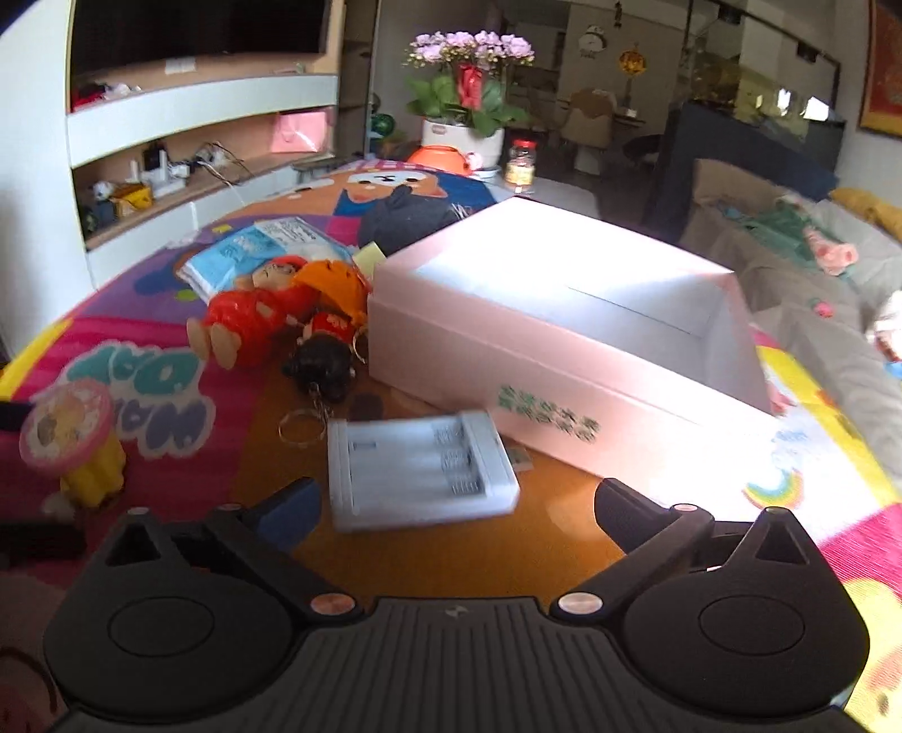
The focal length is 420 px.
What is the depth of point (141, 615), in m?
0.042
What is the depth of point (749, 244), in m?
1.020
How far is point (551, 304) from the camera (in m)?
0.315
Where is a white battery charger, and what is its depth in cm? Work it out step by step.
Pixel: (420, 471)
Edges: (328, 476), (511, 465)
Size in the image = √((511 − 328)² + (476 − 465)²) = 183 px
Actual size ≈ 7.5 cm
Distance from the camera = focal length × actual size ÷ size in the image = 420 × 7.5 ÷ 183 = 17.2 cm
